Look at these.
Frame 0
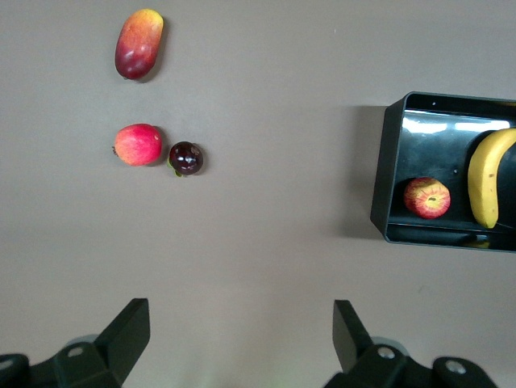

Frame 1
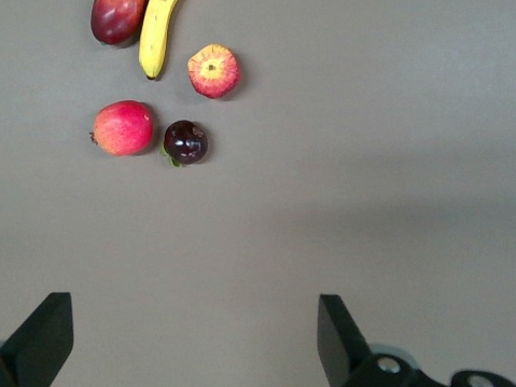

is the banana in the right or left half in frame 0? Right
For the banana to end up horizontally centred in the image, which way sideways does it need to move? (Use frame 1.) Right
